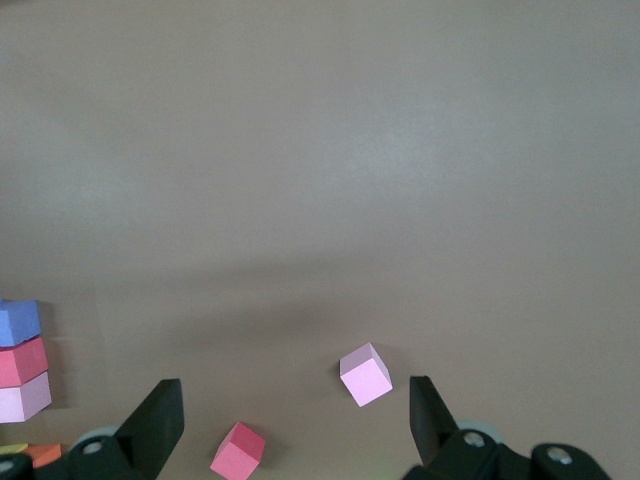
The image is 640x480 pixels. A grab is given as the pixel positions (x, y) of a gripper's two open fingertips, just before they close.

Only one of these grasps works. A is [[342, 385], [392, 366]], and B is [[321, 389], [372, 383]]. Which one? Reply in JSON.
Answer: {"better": "A", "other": "finger_hits_object"}

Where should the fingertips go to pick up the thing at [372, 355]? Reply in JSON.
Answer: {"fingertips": [[338, 375], [392, 374]]}

